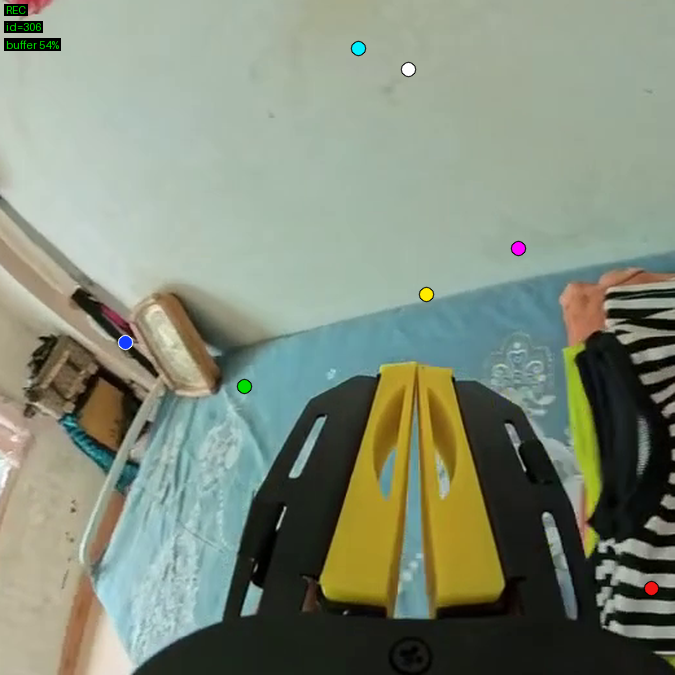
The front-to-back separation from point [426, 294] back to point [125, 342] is 69.4 centimetres.
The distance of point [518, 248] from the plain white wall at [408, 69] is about 29.3 centimetres.
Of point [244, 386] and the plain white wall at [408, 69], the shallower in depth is the plain white wall at [408, 69].
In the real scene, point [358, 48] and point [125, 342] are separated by 133.6 centimetres, point to point.
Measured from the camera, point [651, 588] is 13.7 centimetres away.
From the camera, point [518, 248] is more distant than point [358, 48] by 11.9 centimetres.
